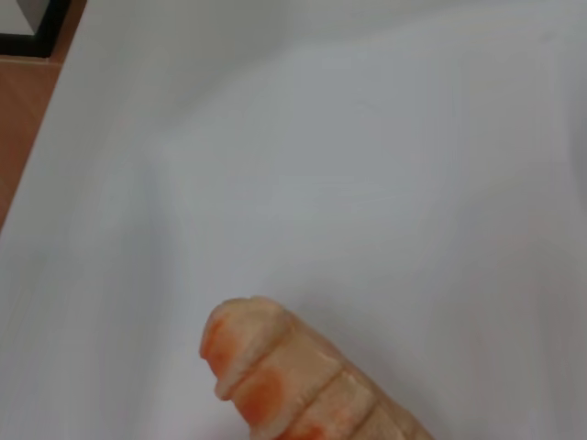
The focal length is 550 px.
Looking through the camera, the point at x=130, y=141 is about 0.264 m away.
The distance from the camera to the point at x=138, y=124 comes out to 0.268 m.
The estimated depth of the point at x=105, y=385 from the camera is 0.215 m.
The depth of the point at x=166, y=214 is 0.246 m.
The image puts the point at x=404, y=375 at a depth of 0.214 m.
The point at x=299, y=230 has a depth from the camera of 0.243 m.
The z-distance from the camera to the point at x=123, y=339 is 0.223 m.
